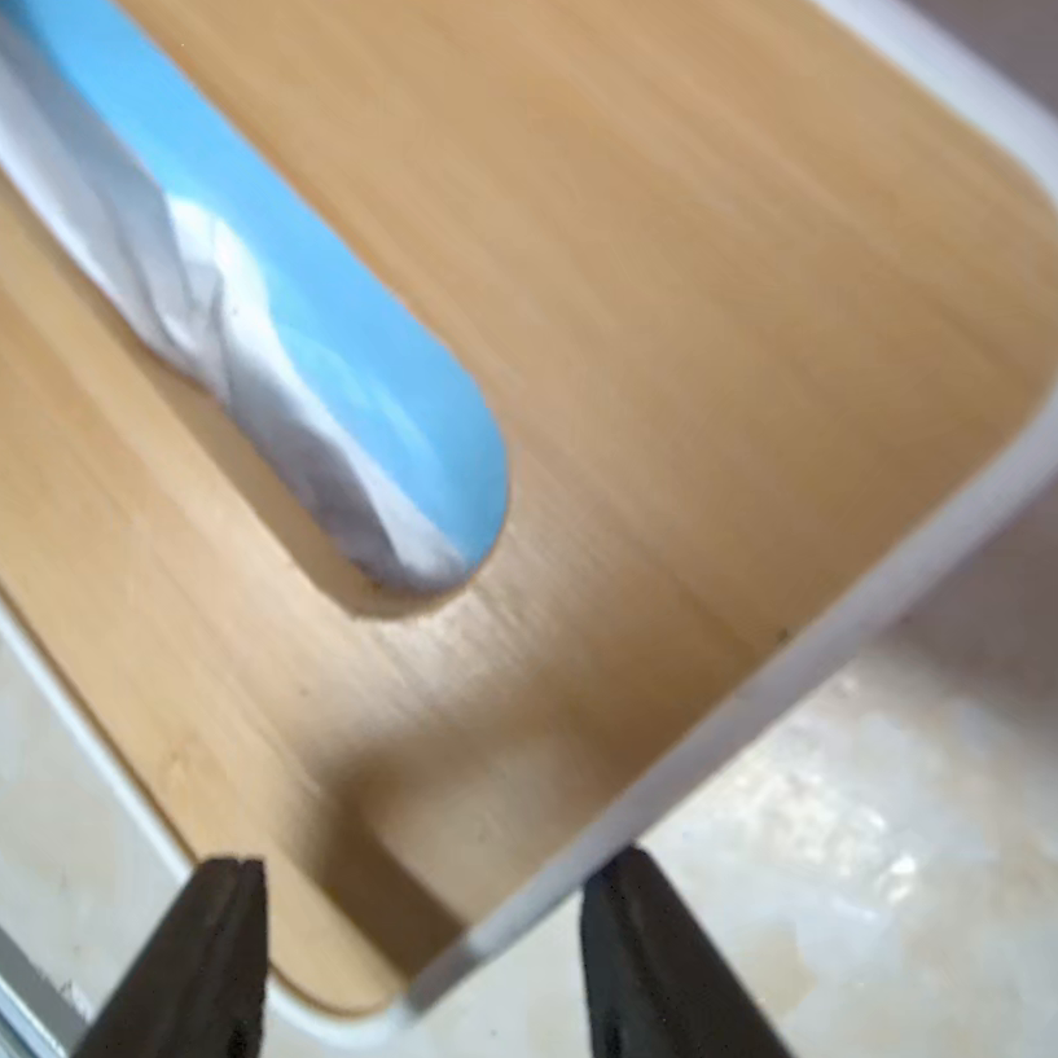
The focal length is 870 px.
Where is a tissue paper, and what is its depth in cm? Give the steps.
Position in the image: (236, 229)
Endpoints: (123, 316), (274, 173)
Size in pixels = √((274 - 123)² + (316 - 173)²) = 208 px
Actual size ≈ 2.7 cm
Distance from the camera = focal length × actual size / size in pixels = 870 × 2.7 / 208 = 11.3 cm
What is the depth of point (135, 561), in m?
0.115
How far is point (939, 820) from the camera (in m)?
0.135
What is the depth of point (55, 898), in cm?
23.5
